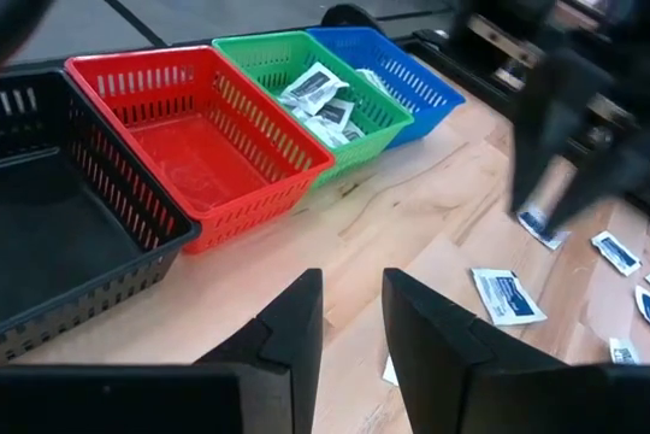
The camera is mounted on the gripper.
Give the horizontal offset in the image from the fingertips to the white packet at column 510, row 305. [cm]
right 14.2 centimetres

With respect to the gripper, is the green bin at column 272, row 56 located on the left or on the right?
left

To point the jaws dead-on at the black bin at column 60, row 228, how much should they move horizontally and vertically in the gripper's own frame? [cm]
left 16.3 centimetres, down 2.7 centimetres

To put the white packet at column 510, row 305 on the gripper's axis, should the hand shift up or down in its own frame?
down

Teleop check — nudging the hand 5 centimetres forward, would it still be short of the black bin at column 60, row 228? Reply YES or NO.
YES

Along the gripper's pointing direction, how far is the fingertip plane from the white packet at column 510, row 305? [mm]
about 172 millimetres

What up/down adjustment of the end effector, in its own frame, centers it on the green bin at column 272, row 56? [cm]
up 7.6 centimetres

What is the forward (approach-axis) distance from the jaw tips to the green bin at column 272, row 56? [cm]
about 30.7 centimetres

